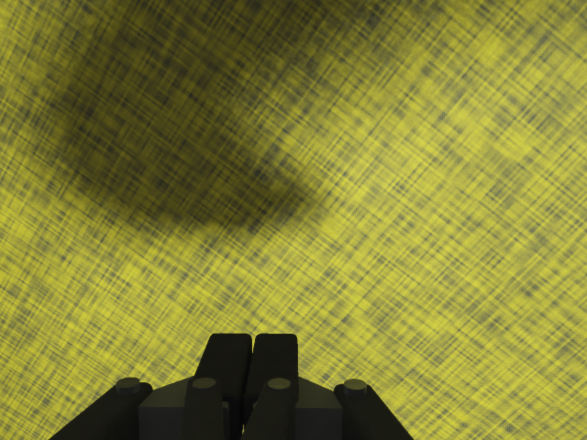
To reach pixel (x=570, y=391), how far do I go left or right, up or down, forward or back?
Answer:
134 millimeters to the right, 58 millimeters down and 91 millimeters forward, relative to the hand.
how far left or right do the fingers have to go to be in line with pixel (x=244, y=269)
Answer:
Something like 12 millimeters to the left.
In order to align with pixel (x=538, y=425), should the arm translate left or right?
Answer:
My answer: right.
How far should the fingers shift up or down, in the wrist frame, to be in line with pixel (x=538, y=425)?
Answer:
You need 77 millimeters down.
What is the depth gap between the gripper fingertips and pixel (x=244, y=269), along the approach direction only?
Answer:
103 millimeters along the approach axis.
